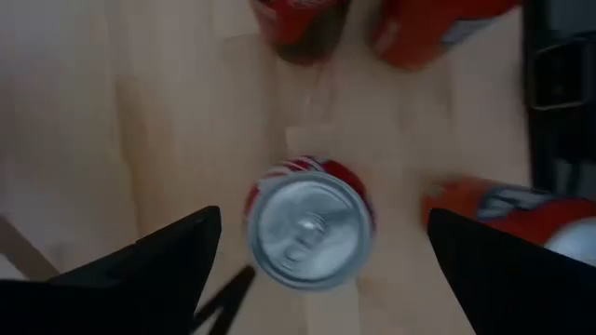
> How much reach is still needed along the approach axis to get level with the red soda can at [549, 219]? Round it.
Approximately 2 centimeters.
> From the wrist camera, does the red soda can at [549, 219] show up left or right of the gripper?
Right, as far as I can tell.
